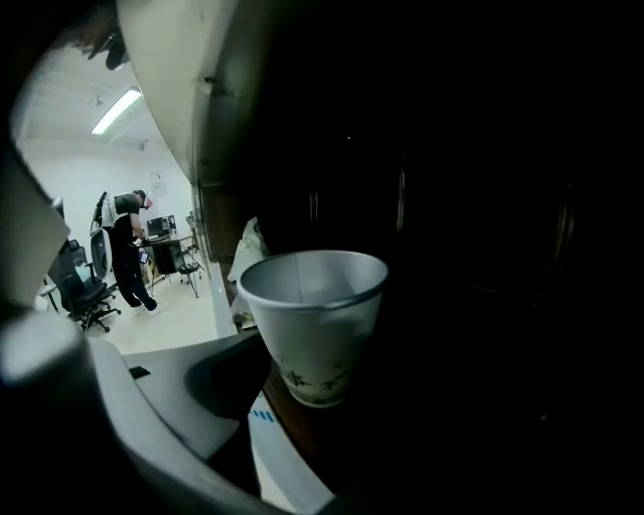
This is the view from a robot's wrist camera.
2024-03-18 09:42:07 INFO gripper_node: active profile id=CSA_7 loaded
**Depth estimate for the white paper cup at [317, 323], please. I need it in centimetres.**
4.8 centimeters

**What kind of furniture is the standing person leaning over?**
A desk

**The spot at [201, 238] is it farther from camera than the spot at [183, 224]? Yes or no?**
no

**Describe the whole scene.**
The view is strongly distorted and mostly dark on the right, where a pale cup with a leafy pattern near its base stands on a dark surface. On the left is a bright white room with a ceiling light, office chairs, a desk with a monitor and a person in dark clothes bending forward. Blurry pale parts, probably of the gripper, fill the lower left edge.

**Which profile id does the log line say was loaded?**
CSA_7

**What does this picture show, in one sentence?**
A pale paper cup stands on a dark surface in a shadowy space, with a bright office and a standing person visible off to the left.

